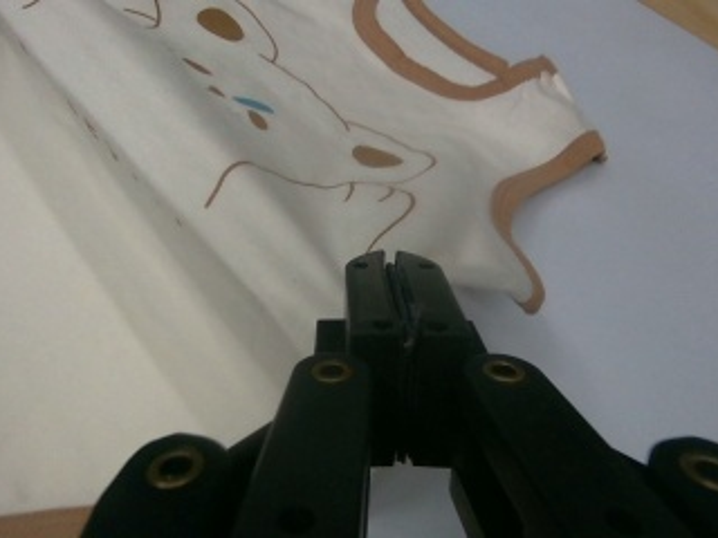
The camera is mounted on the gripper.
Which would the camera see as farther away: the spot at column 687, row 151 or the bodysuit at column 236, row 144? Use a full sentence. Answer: From the camera's viewpoint, the farther of the spot at column 687, row 151 and the bodysuit at column 236, row 144 is the spot at column 687, row 151.
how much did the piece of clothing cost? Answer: can't tell from the photo
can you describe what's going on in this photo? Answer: a black robot gripper with its jaws closed is pointing at a cream garment with brown trim, laid out on a pale surface. the garment has a simple line drawing printed on it, with brown spots and a small blue mark. bits of a tan, wood-like surface show in the top right corner.
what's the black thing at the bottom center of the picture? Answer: it's a robot gripper with its two jaws closed together.
